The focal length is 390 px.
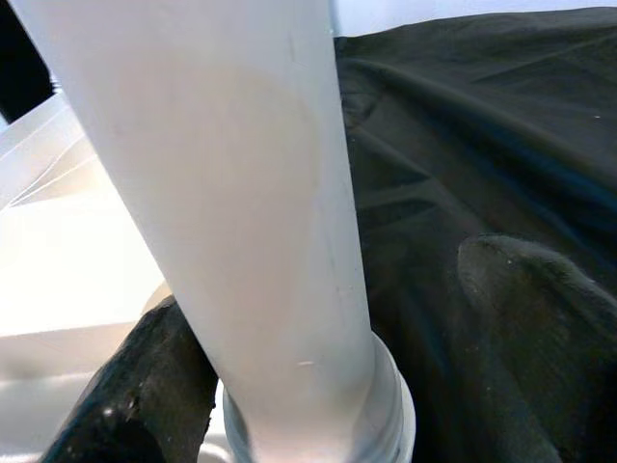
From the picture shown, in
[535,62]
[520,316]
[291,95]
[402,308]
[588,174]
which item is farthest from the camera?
[535,62]

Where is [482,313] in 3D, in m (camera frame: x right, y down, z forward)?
(0.039, 0.019, 0.087)

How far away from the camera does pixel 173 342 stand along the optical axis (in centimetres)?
6.7

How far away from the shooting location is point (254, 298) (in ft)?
0.200

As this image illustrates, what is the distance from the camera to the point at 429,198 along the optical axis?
0.275 metres

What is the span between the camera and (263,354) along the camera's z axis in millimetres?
68

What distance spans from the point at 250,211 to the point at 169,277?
0.022m

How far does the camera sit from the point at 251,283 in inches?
2.34

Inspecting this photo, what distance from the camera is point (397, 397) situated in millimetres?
91

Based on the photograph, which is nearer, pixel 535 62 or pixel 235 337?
pixel 235 337

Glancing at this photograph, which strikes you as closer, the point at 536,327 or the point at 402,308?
the point at 536,327

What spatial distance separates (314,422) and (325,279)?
0.114 ft

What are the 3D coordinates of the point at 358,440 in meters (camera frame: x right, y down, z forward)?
(0.011, 0.045, 0.082)

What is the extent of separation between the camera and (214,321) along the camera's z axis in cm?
6.5

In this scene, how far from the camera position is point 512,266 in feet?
0.259

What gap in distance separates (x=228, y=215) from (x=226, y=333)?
23mm

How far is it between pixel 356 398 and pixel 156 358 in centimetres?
4.2

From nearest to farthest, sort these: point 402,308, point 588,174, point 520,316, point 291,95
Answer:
point 291,95
point 520,316
point 402,308
point 588,174

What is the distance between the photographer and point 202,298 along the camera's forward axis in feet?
0.207

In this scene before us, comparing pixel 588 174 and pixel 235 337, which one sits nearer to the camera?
pixel 235 337

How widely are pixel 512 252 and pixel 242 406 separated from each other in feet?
0.212

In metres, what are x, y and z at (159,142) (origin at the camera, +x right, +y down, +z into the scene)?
(-0.020, -0.012, 0.053)
